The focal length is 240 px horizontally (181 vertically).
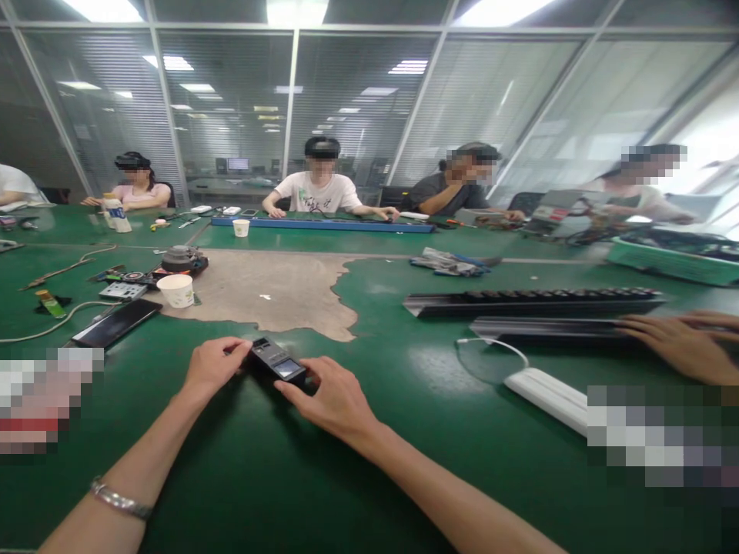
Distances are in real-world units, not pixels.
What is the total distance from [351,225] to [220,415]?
1173 mm

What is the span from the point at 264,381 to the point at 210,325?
18.4cm

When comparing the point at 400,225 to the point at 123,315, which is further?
the point at 400,225

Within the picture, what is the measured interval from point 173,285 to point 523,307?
2.653 ft

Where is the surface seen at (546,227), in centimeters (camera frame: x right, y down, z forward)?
(88.4, -35.8, 181.5)

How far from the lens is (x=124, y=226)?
754 mm

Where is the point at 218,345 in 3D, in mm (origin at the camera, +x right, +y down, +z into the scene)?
(-210, 135, 298)

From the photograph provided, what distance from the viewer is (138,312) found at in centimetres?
37.7

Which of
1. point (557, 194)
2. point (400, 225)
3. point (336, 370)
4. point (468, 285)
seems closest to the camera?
point (336, 370)

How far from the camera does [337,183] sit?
1.683 metres

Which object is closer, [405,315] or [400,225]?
[405,315]

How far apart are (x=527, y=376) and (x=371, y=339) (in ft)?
0.772

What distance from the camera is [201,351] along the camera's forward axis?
0.278 meters

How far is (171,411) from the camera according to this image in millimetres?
201

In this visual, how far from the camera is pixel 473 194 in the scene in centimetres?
215.3

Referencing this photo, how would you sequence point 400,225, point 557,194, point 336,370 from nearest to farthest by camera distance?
point 336,370 → point 400,225 → point 557,194

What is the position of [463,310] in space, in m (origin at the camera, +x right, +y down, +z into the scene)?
(0.195, 0.103, 0.690)

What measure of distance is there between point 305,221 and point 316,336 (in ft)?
3.017

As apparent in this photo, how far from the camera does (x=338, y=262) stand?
0.879 m

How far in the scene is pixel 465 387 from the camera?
491 millimetres

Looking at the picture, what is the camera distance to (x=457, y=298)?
706 mm

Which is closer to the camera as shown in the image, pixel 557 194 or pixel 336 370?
pixel 336 370

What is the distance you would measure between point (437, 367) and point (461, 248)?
1.139 m
